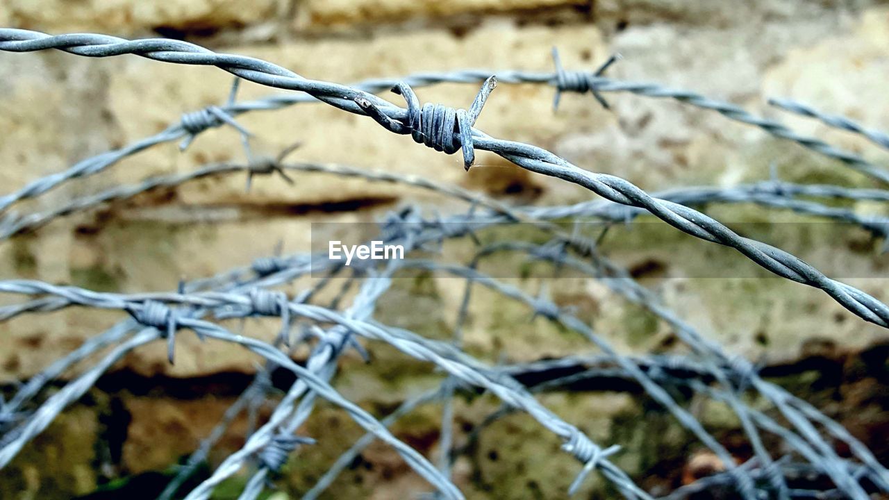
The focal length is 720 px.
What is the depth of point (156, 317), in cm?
17.4
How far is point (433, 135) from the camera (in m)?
0.134
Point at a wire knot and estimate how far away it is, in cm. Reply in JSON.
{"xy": [435, 120], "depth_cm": 13.3}
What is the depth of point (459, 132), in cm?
13.3
